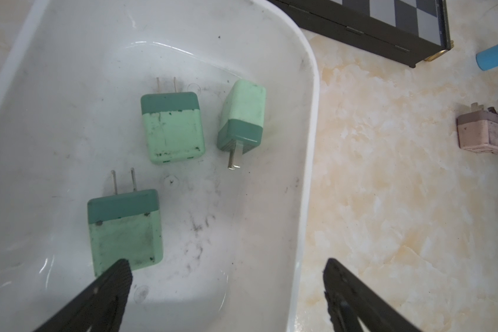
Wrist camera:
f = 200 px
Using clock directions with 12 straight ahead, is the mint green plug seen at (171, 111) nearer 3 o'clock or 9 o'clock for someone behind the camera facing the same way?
9 o'clock
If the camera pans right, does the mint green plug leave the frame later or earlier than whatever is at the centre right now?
earlier
